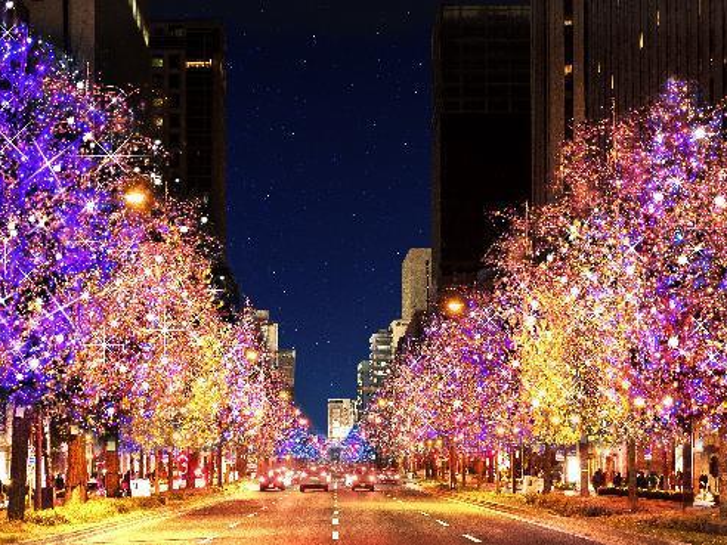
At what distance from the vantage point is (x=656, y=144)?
36.9m

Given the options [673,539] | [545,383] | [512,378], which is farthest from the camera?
[512,378]

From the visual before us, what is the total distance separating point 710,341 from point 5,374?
18201 mm

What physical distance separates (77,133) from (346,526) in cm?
1459

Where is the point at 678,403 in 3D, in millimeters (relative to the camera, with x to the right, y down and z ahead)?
(7989, 3331, 35128)

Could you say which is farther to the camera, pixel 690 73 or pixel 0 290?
pixel 690 73

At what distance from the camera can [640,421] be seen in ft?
139

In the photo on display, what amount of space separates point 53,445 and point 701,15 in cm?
3959

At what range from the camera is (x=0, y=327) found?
35.9 m

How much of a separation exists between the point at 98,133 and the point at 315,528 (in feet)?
46.4

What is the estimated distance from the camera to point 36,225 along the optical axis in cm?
3674

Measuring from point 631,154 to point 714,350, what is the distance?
6.37m

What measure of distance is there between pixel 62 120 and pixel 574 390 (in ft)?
74.4

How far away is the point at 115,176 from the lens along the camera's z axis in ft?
153

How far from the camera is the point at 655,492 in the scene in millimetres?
61657

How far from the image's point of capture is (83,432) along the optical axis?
51.6 meters

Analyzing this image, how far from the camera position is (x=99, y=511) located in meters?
43.3

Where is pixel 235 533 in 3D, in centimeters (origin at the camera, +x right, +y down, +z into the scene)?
(-327, 669, 3534)

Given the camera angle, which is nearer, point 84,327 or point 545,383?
point 84,327

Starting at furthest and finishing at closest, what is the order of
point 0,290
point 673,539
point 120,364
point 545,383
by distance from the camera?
point 545,383 > point 120,364 > point 0,290 > point 673,539

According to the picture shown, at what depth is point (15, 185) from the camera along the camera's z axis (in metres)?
36.7

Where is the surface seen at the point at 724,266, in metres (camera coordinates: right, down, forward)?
(9.50, -0.16, 36.49)
